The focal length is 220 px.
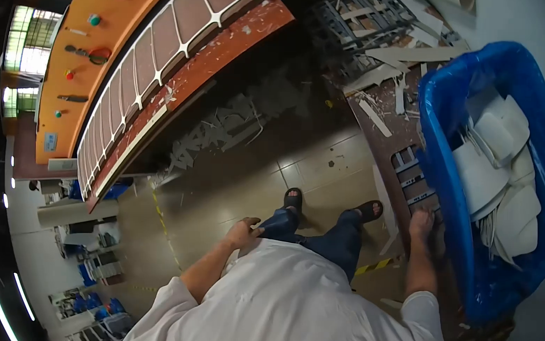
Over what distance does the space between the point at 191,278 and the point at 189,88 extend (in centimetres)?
46.7

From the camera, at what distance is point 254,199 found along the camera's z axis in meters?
1.634

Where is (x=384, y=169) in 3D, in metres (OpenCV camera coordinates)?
(0.399, -0.004, 0.693)

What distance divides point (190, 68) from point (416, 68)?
796mm

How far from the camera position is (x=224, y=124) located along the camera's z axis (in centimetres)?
165.3

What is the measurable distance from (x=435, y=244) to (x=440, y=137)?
465 millimetres

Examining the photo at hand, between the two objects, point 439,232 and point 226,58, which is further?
point 439,232

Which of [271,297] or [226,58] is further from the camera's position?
[226,58]

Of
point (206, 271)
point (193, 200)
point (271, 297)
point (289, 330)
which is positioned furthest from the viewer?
point (193, 200)

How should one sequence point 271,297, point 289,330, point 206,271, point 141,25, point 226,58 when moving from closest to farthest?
point 289,330 < point 271,297 < point 206,271 < point 226,58 < point 141,25

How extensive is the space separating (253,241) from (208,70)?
1.597 feet

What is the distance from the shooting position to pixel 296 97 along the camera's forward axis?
1.343m

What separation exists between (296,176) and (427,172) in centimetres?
92.8

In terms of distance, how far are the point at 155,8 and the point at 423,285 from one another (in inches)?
44.64

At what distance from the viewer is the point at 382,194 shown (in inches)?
45.68

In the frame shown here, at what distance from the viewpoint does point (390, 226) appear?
1.127 metres

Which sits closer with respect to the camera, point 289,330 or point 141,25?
point 289,330

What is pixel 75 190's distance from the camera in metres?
1.426

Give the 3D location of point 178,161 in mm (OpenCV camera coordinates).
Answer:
(-919, -85, 1971)

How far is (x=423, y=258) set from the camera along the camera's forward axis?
36.7 cm

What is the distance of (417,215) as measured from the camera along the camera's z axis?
54.3cm

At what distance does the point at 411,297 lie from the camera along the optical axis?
282 mm

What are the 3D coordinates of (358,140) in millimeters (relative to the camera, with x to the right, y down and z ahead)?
(519, -182, 1218)
